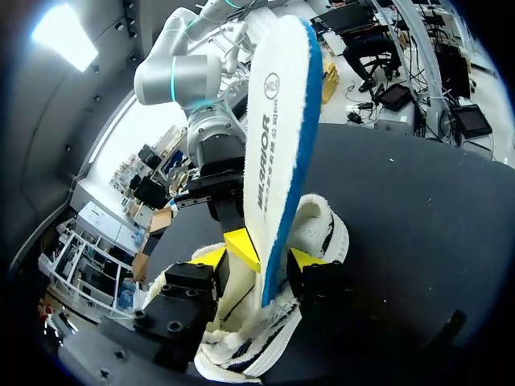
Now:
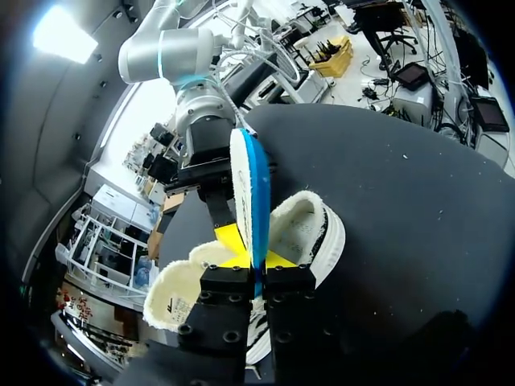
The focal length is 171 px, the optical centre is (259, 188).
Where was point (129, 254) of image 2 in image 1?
[113, 275]
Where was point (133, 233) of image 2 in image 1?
[118, 254]
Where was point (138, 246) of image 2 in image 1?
[122, 268]
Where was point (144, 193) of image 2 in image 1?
[129, 215]
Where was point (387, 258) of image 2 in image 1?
[388, 248]
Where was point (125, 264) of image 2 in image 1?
[108, 284]
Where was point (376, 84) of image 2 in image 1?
[360, 108]
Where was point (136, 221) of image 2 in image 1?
[120, 242]
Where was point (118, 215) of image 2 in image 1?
[103, 234]
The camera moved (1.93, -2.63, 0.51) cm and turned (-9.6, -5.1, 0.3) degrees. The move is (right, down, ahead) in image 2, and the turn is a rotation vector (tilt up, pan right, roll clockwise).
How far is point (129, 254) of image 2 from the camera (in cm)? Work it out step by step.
In image 1: (113, 275)
Lens distortion: too large to triangulate
Depth by eye ≈ 243.1 cm
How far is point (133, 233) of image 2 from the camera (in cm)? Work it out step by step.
In image 1: (118, 254)
Lens distortion: too large to triangulate
Depth by eye ≈ 288.8 cm
